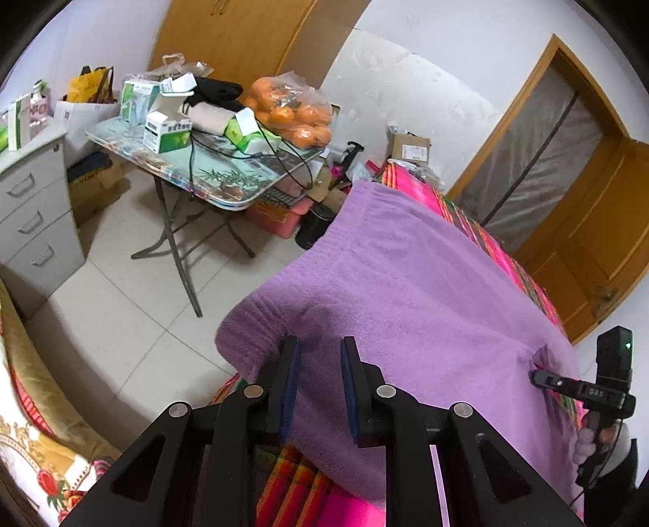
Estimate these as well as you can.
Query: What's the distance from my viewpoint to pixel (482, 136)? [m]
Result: approx. 1.028 m
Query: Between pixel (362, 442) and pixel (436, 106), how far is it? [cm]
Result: approx. 150.5 cm
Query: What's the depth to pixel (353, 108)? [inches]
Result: approx. 46.6 in
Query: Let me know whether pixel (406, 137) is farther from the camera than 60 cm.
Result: yes
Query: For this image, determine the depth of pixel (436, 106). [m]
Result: approx. 1.027 m
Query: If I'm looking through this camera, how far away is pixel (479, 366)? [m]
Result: approx. 0.179 m
